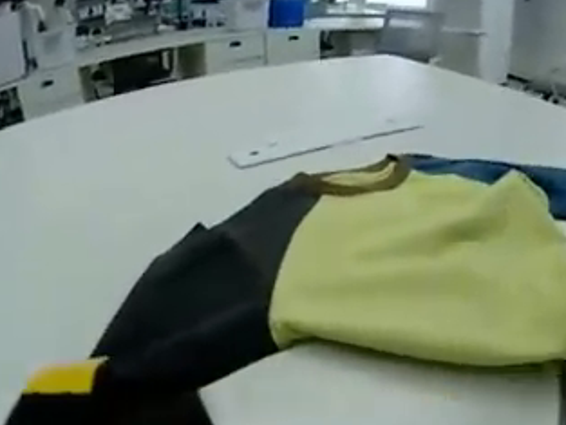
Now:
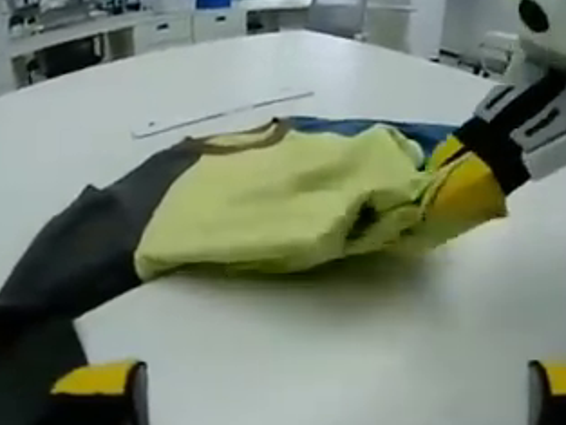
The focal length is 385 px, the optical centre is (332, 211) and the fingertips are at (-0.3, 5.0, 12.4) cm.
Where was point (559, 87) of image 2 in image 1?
out of view
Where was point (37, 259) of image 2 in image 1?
[145, 309]
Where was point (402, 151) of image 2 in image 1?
[538, 200]
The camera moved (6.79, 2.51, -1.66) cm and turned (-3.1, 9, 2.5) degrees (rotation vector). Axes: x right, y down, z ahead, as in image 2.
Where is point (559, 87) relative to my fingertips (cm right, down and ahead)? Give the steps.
Match in image 1: out of view, so can't triangulate
Estimated depth ~ 20.6 cm
Right of the camera ~ 14.6 cm
Down from the camera ~ -7.9 cm
Offset = (right, down, depth) - fingertips = (14.6, -7.9, 20.6) - (-0.3, 5.0, 12.4) = (14.9, -12.9, 8.2) cm
Between the fingers? no
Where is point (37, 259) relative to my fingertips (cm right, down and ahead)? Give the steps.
Match in image 1: (145, 309)
Lens distortion: large, but it mostly cancels out here
Corrected for the turn = (145, 309) rotated by (3.1, -9, -2.5) degrees = (71, 305)
Shift in y = 305 - 259 = 46 px
Pixels from centre = 305 - 211 = 94 px
Depth = (focal length * move down - pixels from centre * move ahead) / shift = (385 * 2.51 - 94 * (-1.66)) / 46 = (966.35 - (-156.04)) / 46 = 1122.39 / 46 = 24.4 cm
Right of the camera ~ -24.1 cm
Down from the camera ~ 3.9 cm
Offset = (right, down, depth) - fingertips = (-24.1, 3.9, 24.4) - (-0.3, 5.0, 12.4) = (-23.8, -1.1, 12.0) cm
Between the fingers? no
